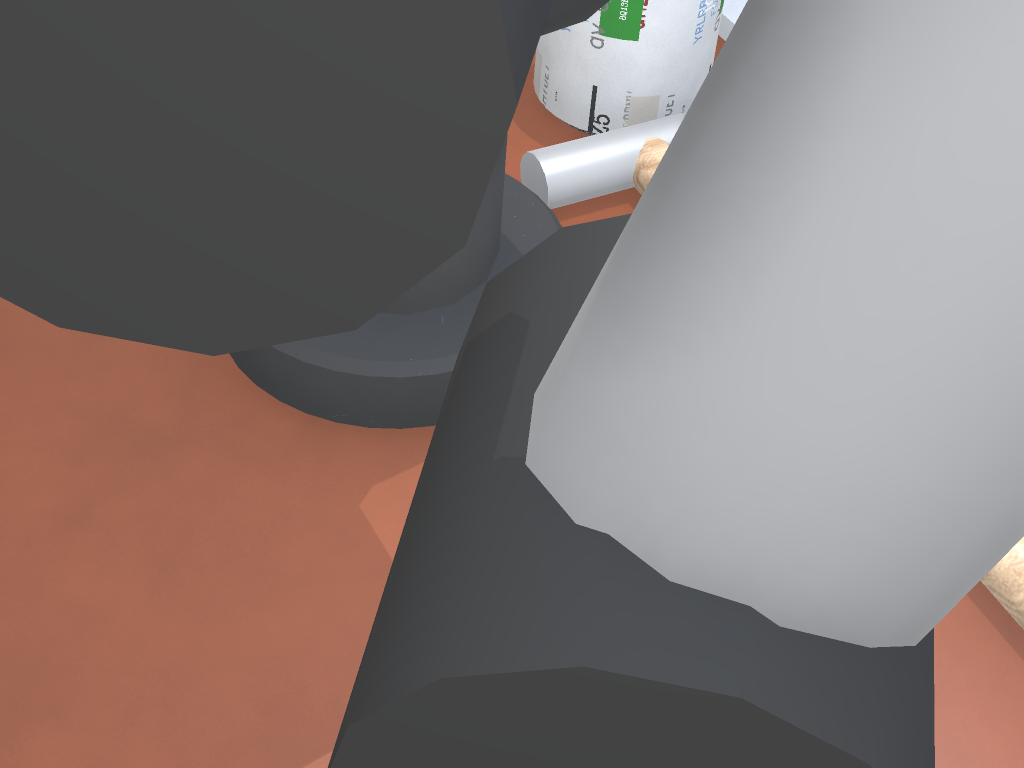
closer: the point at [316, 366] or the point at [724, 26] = the point at [316, 366]
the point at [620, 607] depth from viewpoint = 23.5 cm
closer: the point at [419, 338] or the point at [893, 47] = the point at [893, 47]
